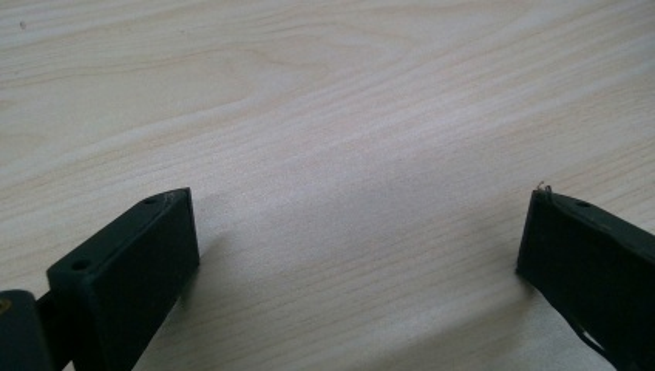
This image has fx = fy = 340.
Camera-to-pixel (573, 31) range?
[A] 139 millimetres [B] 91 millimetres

A

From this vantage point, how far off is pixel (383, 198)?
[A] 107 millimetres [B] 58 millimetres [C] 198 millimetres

A

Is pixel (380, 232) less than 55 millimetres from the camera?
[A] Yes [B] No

B

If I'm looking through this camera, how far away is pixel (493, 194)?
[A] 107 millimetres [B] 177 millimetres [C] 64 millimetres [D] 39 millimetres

A

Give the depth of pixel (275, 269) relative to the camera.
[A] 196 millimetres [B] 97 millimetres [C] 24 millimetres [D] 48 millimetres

B

